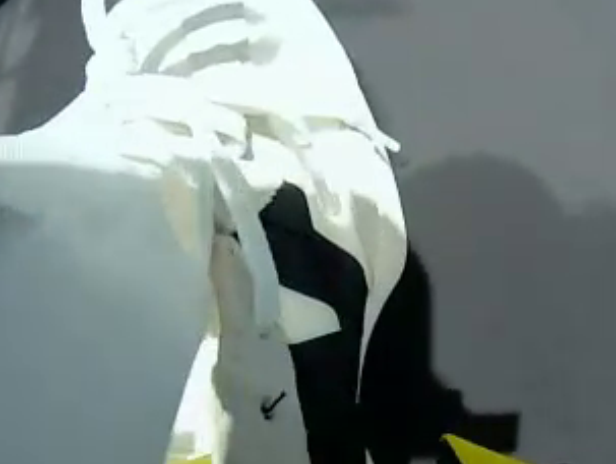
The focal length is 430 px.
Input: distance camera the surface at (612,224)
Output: 14.5 cm.
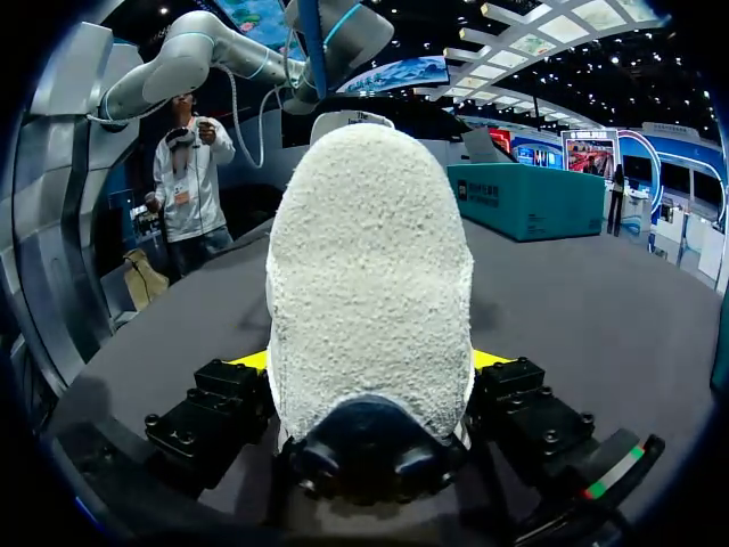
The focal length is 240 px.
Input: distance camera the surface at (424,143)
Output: 239.6 cm.
